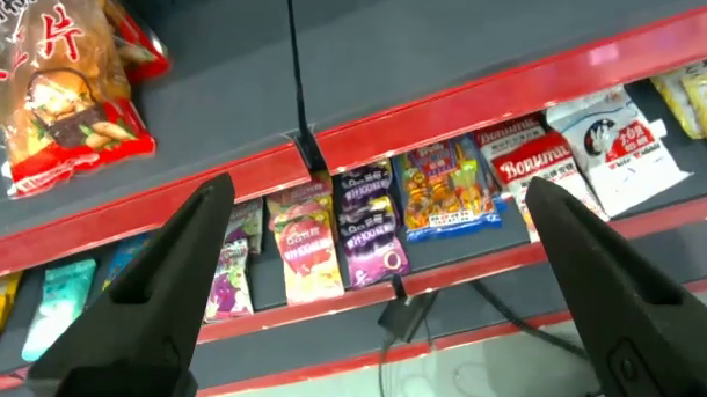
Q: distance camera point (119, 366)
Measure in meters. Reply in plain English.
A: The estimated depth of point (119, 366) from the camera is 0.066m.
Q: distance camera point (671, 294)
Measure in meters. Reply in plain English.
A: The estimated depth of point (671, 294) from the camera is 0.080m.
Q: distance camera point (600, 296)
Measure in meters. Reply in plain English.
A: The estimated depth of point (600, 296) from the camera is 0.087m.
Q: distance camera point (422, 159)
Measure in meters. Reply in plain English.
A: The estimated depth of point (422, 159) from the camera is 0.717m.
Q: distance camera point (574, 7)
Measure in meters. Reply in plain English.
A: The estimated depth of point (574, 7) from the camera is 0.298m.
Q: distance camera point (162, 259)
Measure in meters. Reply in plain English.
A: The estimated depth of point (162, 259) from the camera is 0.090m.
